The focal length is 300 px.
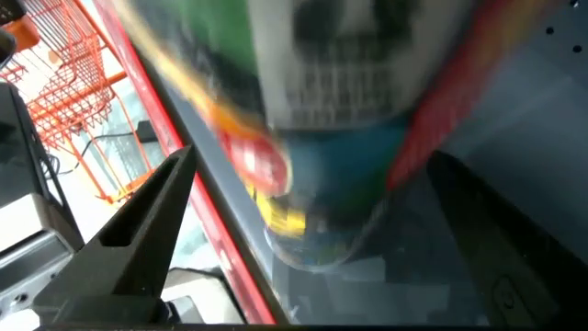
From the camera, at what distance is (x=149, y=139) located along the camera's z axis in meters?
1.26

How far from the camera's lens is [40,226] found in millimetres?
319

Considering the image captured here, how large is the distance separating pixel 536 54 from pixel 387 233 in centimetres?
21.0

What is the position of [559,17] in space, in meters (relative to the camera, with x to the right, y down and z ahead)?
(0.209, -0.114, 0.239)

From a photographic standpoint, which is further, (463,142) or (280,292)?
(463,142)

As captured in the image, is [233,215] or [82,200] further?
[82,200]

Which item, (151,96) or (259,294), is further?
(151,96)

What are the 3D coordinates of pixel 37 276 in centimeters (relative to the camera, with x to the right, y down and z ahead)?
(-27.6, 12.3, 32.6)

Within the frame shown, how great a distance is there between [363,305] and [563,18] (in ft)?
0.87

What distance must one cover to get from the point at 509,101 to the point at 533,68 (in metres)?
0.04

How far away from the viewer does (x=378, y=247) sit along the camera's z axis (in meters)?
0.21

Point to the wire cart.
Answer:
(74, 74)

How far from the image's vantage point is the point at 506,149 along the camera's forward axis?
23.9 cm

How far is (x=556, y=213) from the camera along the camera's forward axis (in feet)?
0.71

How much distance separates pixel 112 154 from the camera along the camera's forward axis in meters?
1.32

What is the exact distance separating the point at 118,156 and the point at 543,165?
4.691 ft

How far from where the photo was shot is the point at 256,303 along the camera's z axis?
199mm

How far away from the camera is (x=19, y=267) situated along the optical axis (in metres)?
0.32
